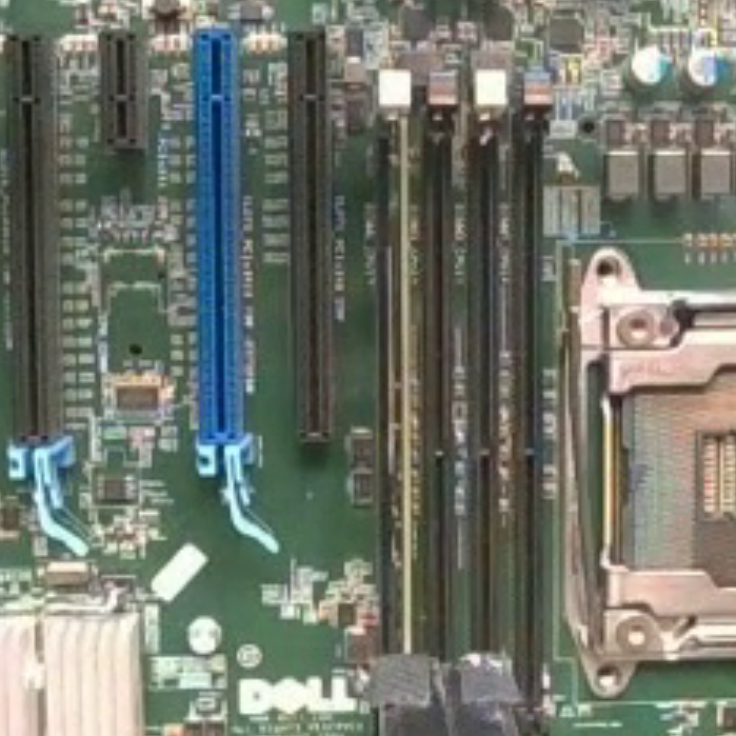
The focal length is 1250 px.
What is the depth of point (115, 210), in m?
0.28
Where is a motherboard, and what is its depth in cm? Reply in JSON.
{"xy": [554, 175], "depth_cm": 28.2}
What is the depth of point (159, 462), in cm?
28.2
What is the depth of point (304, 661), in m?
0.28
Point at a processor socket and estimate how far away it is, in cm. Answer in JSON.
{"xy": [731, 415], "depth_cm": 28.3}
